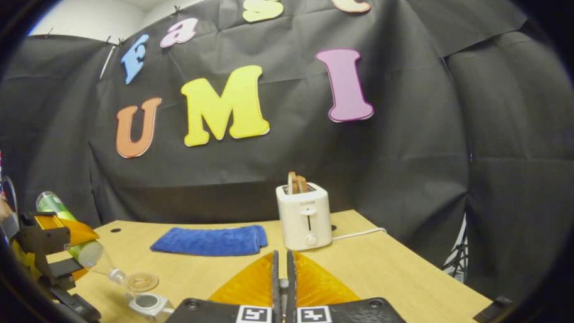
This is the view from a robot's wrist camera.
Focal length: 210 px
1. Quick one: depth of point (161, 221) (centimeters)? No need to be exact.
Its depth is about 81 centimetres.
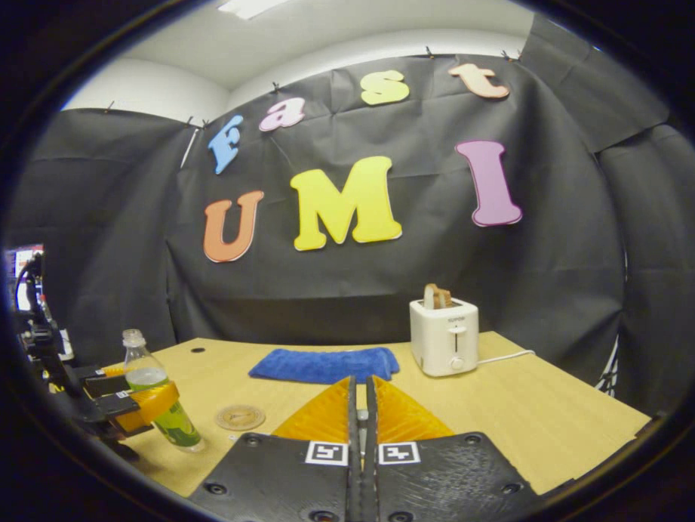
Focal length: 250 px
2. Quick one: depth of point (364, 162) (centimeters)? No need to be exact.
Its depth is about 78 centimetres.
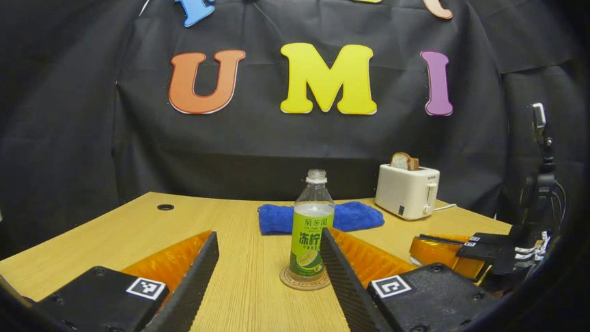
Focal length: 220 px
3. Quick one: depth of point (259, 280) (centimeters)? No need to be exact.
Its depth is about 31 centimetres.
